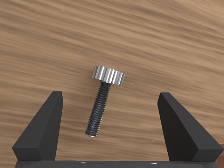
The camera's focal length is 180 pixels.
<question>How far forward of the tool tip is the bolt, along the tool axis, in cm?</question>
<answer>1.0</answer>
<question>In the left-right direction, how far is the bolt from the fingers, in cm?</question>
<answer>0.7 to the left</answer>
